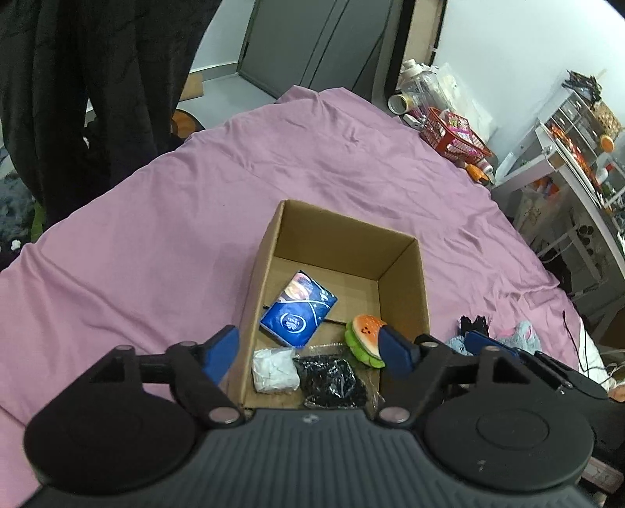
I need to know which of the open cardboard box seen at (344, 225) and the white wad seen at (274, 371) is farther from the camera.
the open cardboard box
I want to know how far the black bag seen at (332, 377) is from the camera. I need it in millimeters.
about 254 millimeters
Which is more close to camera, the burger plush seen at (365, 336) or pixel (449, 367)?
pixel (449, 367)
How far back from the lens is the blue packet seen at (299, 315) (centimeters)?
about 29.1 centimeters
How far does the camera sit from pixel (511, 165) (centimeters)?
about 84.0 centimeters
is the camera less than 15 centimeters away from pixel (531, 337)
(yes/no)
no
